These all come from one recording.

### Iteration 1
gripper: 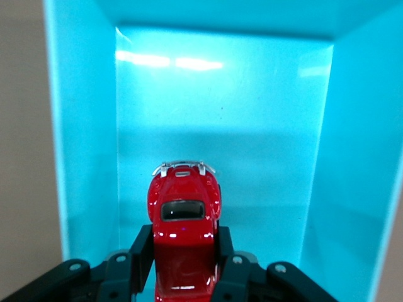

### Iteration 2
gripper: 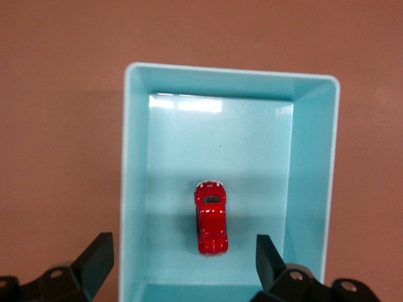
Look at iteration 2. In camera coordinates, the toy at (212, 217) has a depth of 0.328m.
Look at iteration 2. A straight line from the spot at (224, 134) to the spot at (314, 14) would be 0.234m long.
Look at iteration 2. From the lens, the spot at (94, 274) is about 0.123m away.
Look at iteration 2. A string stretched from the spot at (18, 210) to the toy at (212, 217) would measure 0.291m.
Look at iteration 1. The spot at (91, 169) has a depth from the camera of 0.200m.
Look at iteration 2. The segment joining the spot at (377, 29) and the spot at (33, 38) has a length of 0.522m.
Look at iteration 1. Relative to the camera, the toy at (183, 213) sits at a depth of 0.136m.
